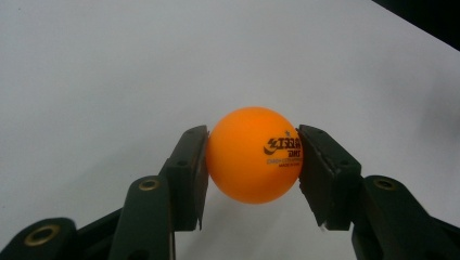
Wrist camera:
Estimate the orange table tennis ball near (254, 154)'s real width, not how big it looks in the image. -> 3.2 cm.
